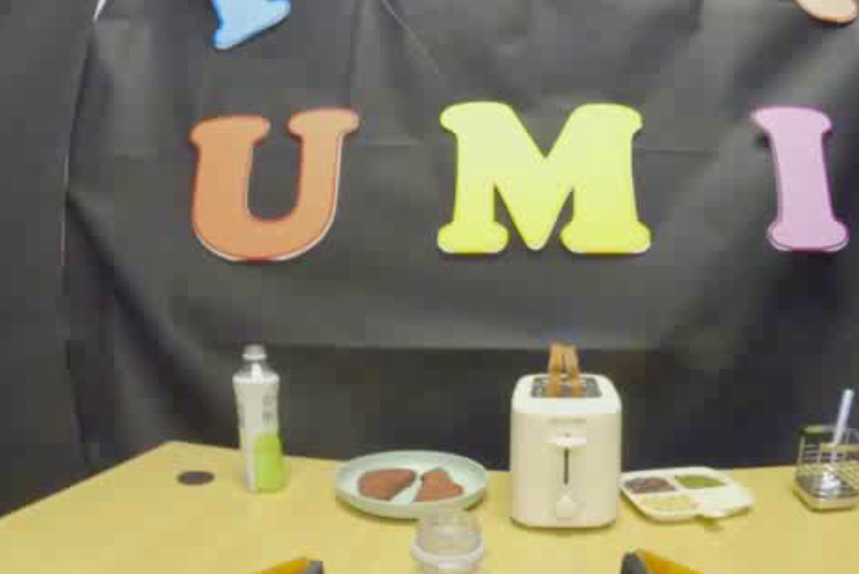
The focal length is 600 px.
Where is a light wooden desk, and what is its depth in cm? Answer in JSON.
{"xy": [65, 571], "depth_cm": 36.3}
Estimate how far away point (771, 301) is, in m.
0.902
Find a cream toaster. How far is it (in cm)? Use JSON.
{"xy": [564, 449], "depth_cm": 59.0}
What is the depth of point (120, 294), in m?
0.881
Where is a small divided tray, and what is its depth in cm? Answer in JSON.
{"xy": [684, 493], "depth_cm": 65.8}
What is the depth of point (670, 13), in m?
0.931
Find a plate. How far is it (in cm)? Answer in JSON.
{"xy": [410, 482], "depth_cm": 67.1}
